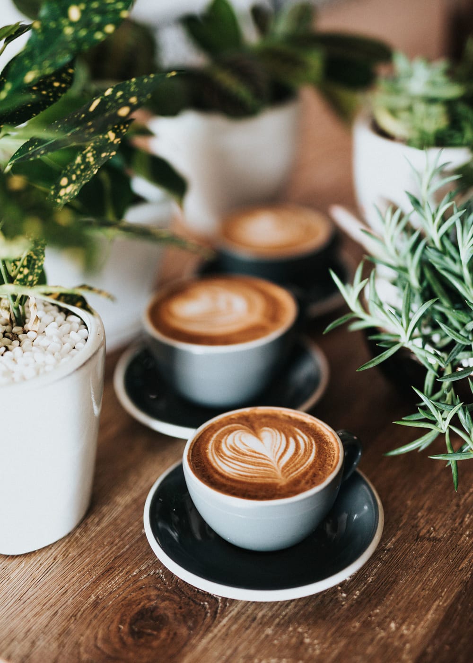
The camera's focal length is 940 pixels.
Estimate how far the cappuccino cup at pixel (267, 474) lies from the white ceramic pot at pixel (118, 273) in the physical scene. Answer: 11.1 inches
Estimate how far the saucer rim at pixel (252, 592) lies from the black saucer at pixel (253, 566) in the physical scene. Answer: 1.3 inches
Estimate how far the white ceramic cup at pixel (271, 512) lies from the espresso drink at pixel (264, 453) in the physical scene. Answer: 1.9 inches
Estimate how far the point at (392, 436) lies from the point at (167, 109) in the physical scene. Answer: 12.8 inches
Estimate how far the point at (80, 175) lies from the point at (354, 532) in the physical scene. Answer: 10.4 inches
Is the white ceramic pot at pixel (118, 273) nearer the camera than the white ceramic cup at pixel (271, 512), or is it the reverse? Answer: The white ceramic cup
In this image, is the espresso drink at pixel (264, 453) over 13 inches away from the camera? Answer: Yes
